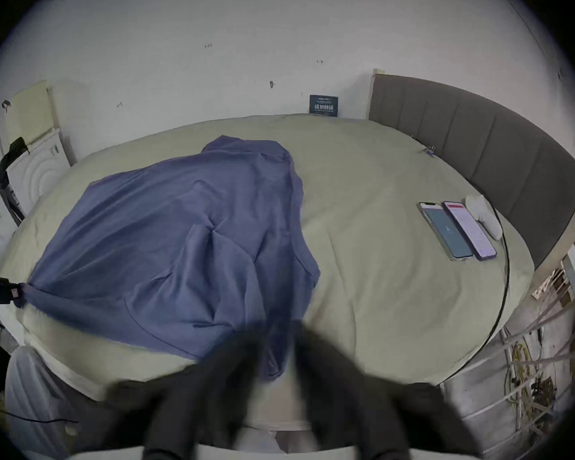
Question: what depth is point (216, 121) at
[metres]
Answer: The depth is 0.890 m.

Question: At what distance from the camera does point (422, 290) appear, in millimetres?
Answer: Somewhere near 199 mm.

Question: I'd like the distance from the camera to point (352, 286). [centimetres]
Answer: 20.6 cm or so.

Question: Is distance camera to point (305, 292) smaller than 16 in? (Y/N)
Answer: Y.

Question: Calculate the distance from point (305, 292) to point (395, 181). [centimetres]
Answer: Straight line: 33.5 cm.

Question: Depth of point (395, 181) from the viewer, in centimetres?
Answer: Looks like 37.4 cm.

